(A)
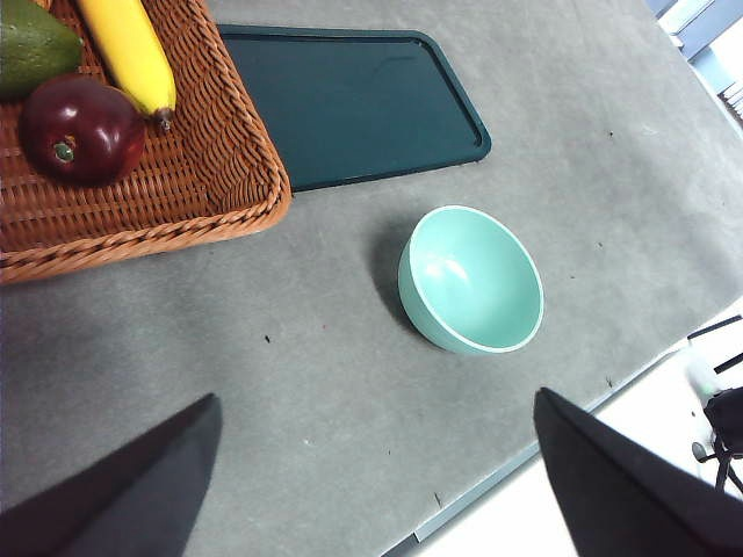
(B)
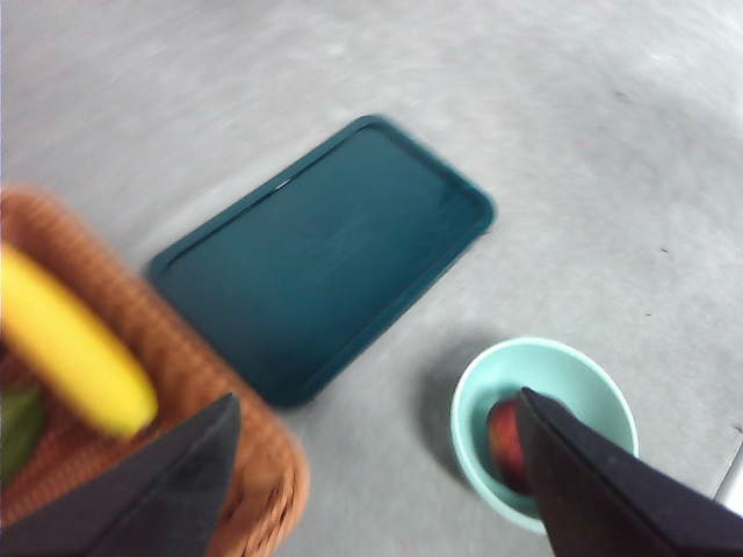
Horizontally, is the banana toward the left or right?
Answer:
left
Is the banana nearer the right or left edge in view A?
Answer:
left
